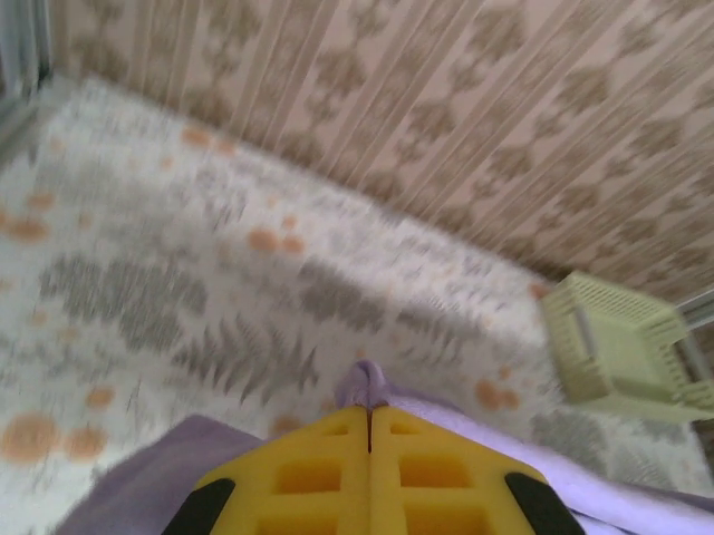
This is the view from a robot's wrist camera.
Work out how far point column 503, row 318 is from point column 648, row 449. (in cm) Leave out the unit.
31.5
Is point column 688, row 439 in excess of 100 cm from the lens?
No
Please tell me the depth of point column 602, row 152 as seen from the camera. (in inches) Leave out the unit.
24.4
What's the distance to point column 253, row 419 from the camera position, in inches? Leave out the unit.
17.0
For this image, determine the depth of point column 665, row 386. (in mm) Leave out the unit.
793
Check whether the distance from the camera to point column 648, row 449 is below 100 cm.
Yes
